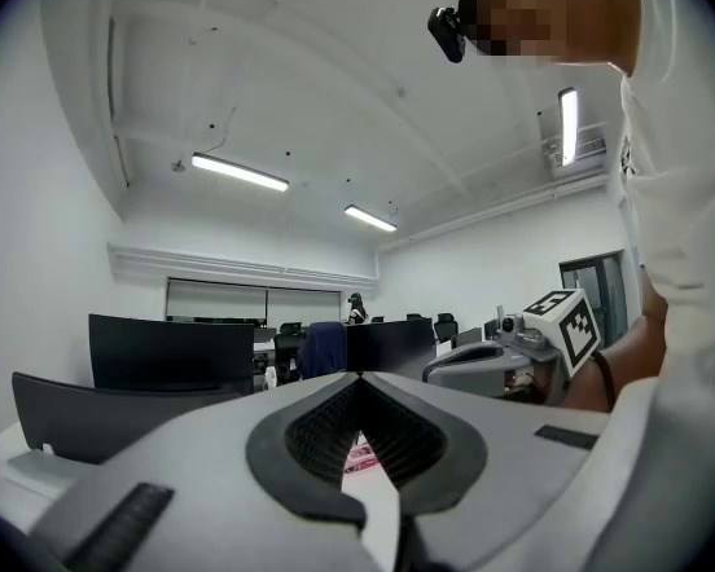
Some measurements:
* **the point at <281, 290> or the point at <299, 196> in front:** the point at <299, 196>
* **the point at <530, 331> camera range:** 0.18 m
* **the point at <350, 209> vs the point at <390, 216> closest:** the point at <350, 209>
